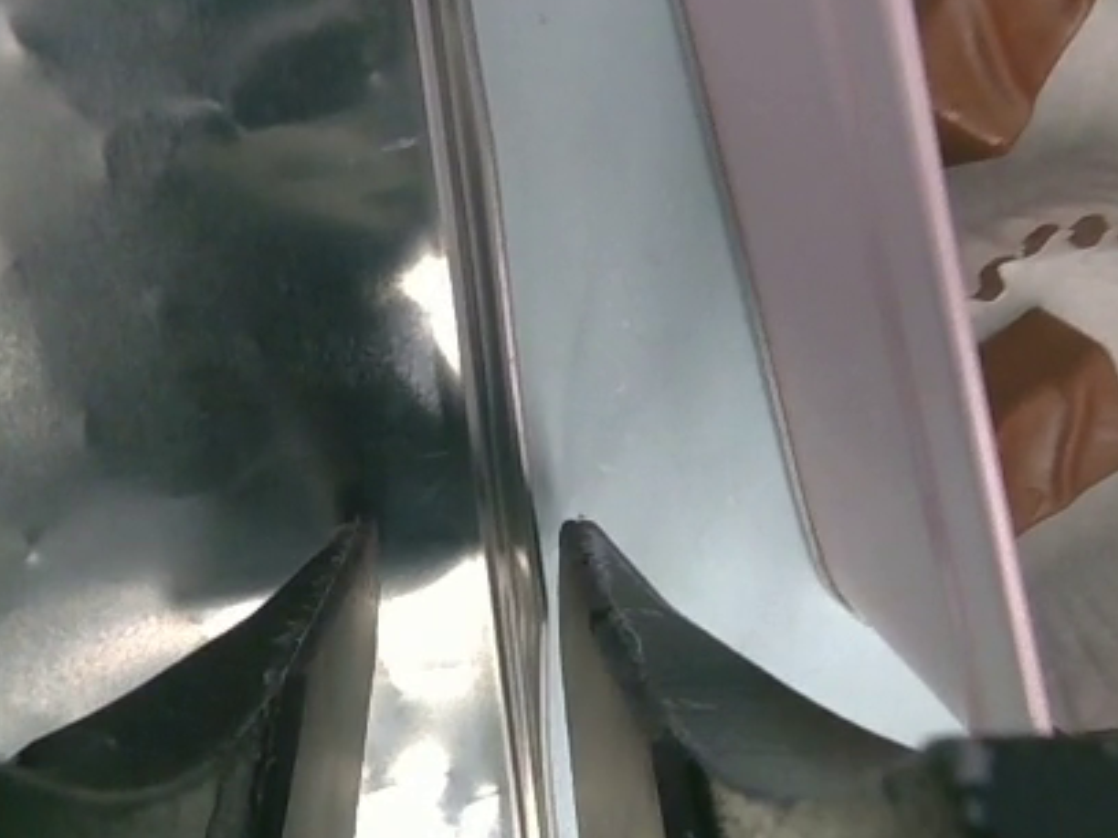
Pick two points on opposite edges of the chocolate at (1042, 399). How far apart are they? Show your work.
Actual span: about 2.4 cm
Edges: (1009, 327), (1084, 491)
Apparent span = sqrt((1084 - 1009)^2 + (491 - 327)^2) = 180 px
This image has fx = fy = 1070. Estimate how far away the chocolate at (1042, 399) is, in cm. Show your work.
Depth = focal length * actual span / apparent span = 1070 * 2.4 / 180 = 14.3 cm
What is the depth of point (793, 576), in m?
0.16
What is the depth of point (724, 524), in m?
0.16
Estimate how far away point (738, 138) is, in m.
0.13
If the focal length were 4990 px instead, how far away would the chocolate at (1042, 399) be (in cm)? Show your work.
Depth = focal length * actual span / apparent span = 4990 * 2.4 / 180 = 66.5 cm
